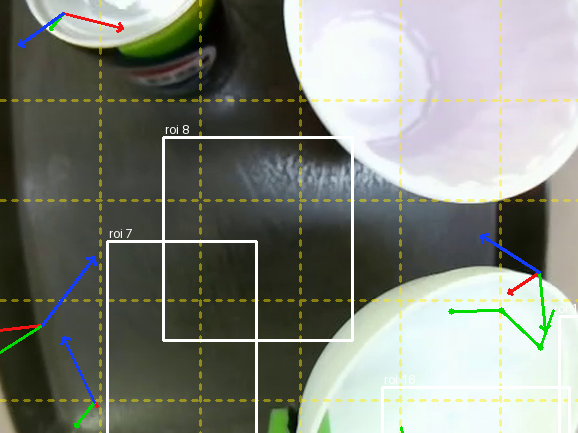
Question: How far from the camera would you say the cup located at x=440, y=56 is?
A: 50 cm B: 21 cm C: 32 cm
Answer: B

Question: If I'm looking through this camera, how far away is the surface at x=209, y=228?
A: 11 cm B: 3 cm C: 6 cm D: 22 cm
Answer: D

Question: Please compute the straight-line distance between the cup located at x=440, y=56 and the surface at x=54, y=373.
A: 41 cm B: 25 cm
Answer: B

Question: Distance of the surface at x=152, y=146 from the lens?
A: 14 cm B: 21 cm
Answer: B

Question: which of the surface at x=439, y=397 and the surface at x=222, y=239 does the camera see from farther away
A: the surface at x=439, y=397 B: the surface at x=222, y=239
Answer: B

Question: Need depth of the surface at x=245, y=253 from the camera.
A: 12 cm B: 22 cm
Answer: B

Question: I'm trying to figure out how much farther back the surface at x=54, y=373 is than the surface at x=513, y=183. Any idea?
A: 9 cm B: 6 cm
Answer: A

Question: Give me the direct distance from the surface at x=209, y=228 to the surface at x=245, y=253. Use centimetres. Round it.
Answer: 2 cm

